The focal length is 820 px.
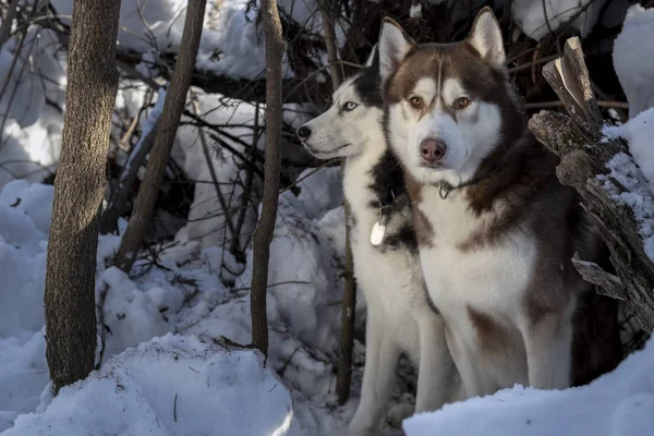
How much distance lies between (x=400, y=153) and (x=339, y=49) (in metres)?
1.58

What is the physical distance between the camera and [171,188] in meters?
7.09

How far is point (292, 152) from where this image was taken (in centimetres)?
601

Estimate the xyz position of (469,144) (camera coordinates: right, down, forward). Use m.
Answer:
(0.58, -0.30, 3.35)

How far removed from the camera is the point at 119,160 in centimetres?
742

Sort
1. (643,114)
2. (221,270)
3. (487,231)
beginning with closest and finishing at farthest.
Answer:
(643,114), (487,231), (221,270)

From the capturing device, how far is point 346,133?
13.4ft

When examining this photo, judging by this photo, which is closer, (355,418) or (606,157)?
(606,157)

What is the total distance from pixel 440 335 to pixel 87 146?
191 cm

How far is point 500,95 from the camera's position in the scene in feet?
11.5

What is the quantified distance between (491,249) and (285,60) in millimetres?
2615

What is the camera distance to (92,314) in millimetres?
3416

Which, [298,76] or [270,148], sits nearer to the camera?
[270,148]

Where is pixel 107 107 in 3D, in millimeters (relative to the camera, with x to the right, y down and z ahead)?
(-864, -435, 3211)

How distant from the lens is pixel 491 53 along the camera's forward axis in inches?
140

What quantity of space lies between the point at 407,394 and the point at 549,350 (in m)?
1.46

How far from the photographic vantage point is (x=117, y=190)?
17.8 ft

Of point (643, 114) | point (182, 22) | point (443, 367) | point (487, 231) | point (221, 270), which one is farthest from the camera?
point (182, 22)

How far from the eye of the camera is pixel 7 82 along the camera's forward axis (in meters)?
5.69

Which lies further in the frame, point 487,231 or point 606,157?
point 487,231

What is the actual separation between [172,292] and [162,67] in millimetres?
2058

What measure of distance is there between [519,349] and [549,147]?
120 cm

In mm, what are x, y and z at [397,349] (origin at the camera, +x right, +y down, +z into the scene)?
(369, 690, 4289)
